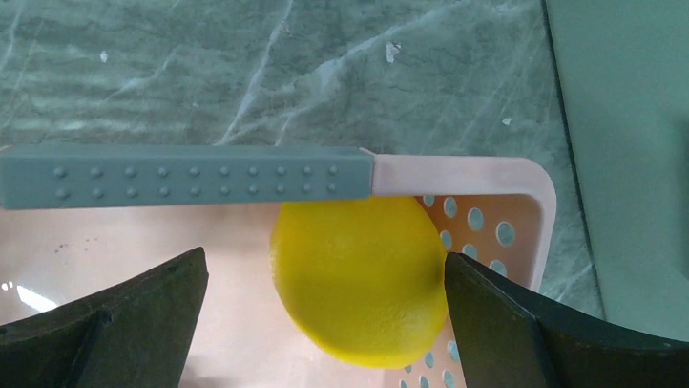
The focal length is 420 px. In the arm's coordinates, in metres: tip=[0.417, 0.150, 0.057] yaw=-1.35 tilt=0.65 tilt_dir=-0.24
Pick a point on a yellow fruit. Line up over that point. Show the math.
Yellow fruit: pixel (358, 248)
Going straight down, the gripper lands at: (325, 260)
Offset right in the picture ≈ 0.006 m
Offset up in the picture ≈ 0.010 m
Picture right, in the arm's axes = (cos(yaw), sin(yaw)) = (cos(-1.35), sin(-1.35)) = (0.219, -0.976)
Picture up, in the arm's axes = (-sin(yaw), cos(yaw)) = (0.976, 0.219)
Move = offset right × picture right + offset up × picture up = 0.006 × (0.219, -0.976) + 0.010 × (0.976, 0.219) = (0.011, -0.004) m
New position = tip + move = (0.417, 0.150) + (0.011, -0.004) = (0.428, 0.146) m
Length of the move = √(0.011² + (-0.004)²) = 0.012 m
Lined up to begin with (within 0.02 m)? 0.012 < 0.02, so yes
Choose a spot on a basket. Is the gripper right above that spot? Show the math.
Basket: pixel (17, 260)
Going straight down, the gripper lands at: (325, 260)
Offset right in the picture ≈ -0.109 m
Offset up in the picture ≈ -0.002 m
Picture right, in the arm's axes = (cos(yaw), sin(yaw)) = (cos(-1.35), sin(-1.35)) = (0.219, -0.976)
Picture up, in the arm's axes = (-sin(yaw), cos(yaw)) = (0.976, 0.219)
Move = offset right × picture right + offset up × picture up = -0.109 × (0.219, -0.976) + (-0.002) × (0.976, 0.219) = (-0.026, 0.106) m
New position = tip + move = (0.417, 0.150) + (-0.026, 0.106) = (0.391, 0.256) m
Length of the move = √((-0.026)² + 0.106²) = 0.109 m
Lined up (within 0.02 m)? 0.109 ≥ 0.02, so no
